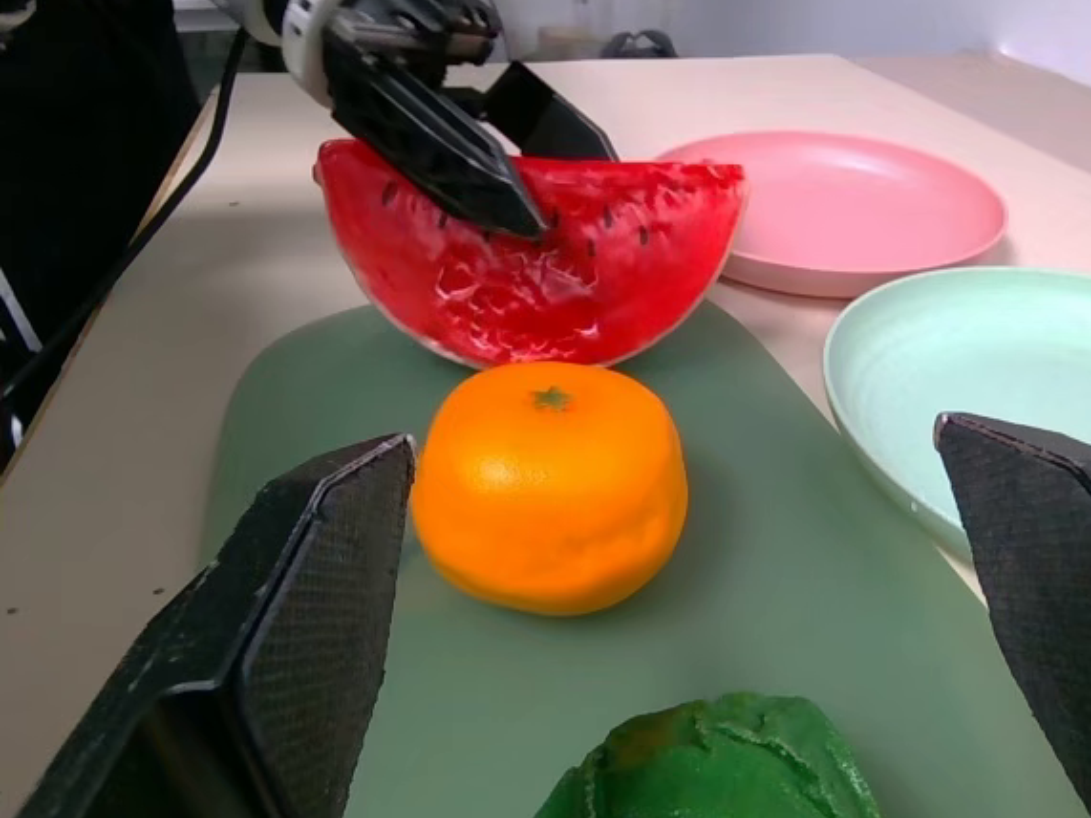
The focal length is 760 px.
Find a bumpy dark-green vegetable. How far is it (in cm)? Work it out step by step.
Pixel: (707, 792)
Edges: (560, 779), (864, 779)
Apparent size = 864 − 560 = 304 px
Physical size ≈ 5.1 cm
Depth = focal length × physical size / apparent size = 760 × 5.1 / 304 = 12.7 cm
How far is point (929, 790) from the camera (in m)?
0.17
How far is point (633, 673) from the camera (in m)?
0.20
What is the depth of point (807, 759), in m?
0.12
